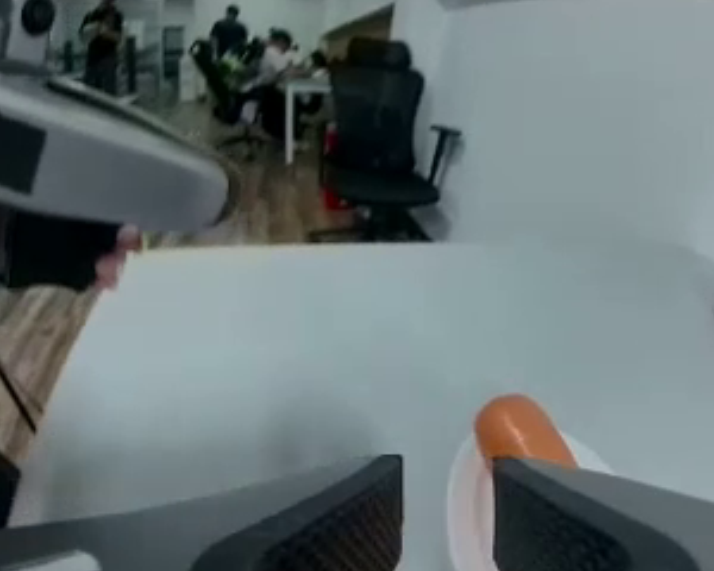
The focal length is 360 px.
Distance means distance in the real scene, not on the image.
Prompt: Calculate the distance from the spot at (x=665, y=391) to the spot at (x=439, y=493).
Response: Around 24.3 centimetres, point to point.

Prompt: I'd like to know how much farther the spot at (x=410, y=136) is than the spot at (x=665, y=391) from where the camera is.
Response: That's about 154.7 centimetres.

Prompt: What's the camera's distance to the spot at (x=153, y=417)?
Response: 23.5 centimetres, roughly.

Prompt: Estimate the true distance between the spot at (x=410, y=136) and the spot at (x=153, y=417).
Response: It comes to 183.5 centimetres.

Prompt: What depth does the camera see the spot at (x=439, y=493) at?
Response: About 19.6 centimetres from the camera.

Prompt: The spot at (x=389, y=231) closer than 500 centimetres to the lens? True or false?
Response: True

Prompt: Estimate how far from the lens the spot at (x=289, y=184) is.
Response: Around 272.5 centimetres.

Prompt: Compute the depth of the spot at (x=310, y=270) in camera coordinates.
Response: 39.5 centimetres, roughly.

